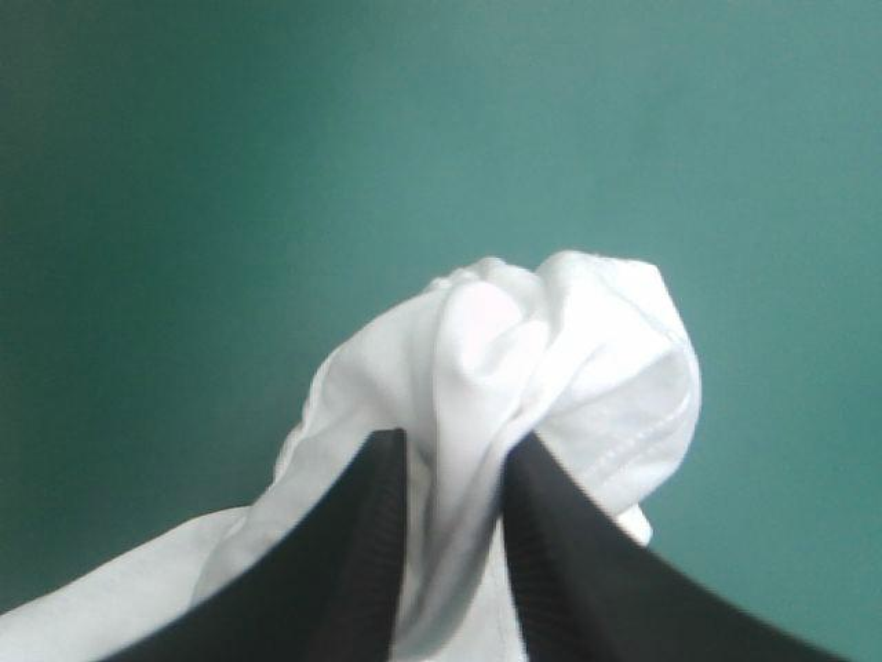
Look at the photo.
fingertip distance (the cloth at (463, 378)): 0.02 meters
